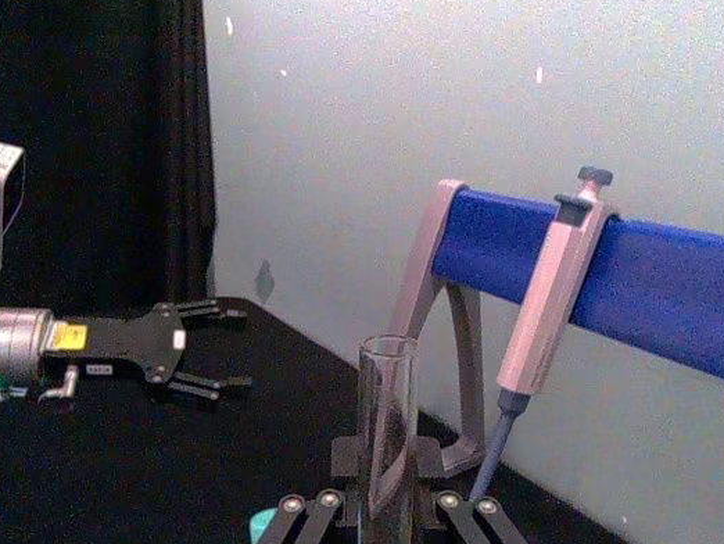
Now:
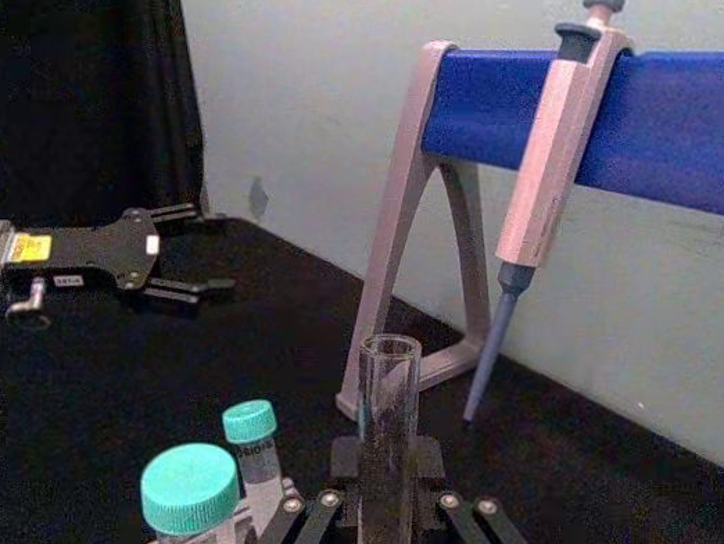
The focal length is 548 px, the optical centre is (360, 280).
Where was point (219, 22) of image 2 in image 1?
[244, 122]
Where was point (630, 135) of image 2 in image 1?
[616, 288]
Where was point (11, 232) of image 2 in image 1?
[51, 320]
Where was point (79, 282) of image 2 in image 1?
[109, 371]
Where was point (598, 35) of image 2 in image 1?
[590, 206]
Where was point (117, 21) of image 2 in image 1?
[149, 112]
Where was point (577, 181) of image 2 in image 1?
[570, 321]
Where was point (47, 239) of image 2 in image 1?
[83, 329]
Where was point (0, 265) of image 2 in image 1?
[40, 352]
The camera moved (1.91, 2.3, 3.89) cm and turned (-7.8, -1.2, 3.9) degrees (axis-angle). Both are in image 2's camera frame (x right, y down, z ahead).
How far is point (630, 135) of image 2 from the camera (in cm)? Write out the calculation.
In image 1: (616, 288)
Lens distortion: small
With the camera's turn undone = (616, 288) rotated by (7.8, 1.2, -3.9) degrees = (630, 195)
Parallax in y = 195 − 135 = 60 px
Pixels from centre = 195 − 280 = -85 px
Depth = (focal length × move down − pixels from centre × move ahead) ÷ parallax = (548 × 2.3 − (-85) × 3.89) ÷ 60 = (1260.4 − (-330.65)) ÷ 60 = 1591.05 ÷ 60 = 26.5 cm
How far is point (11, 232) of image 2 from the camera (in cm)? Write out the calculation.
In image 1: (51, 320)
Lens distortion: small
With the camera's turn undone = (51, 320) rotated by (7.8, 1.2, -3.9) degrees = (68, 266)
Parallax in x = 68 − 11 = 57 px
Pixels from centre = 68 − 360 = -292 px
Depth = (focal length × move right − pixels from centre × move ahead) ÷ parallax = (548 × 1.91 − (-292) × 3.89) ÷ 57 = (1046.68 − (-1135.88)) ÷ 57 = 2182.56 ÷ 57 = 38.3 cm
